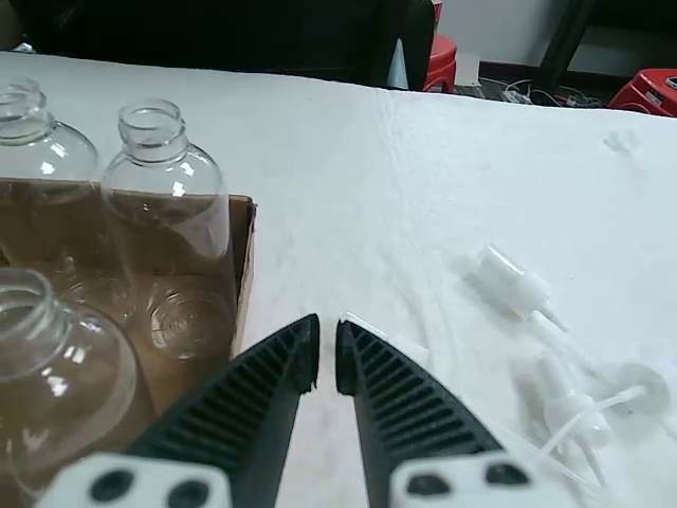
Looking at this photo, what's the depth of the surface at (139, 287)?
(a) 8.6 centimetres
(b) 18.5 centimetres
b
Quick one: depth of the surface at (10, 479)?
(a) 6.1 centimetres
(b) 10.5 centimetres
b
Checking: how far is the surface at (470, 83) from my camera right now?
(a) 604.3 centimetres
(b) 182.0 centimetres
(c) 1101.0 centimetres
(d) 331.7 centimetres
b
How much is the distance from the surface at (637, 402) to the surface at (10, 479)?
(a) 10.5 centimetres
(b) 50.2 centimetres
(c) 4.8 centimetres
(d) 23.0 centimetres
d
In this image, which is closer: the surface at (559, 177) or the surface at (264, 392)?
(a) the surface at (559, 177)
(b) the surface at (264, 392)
b
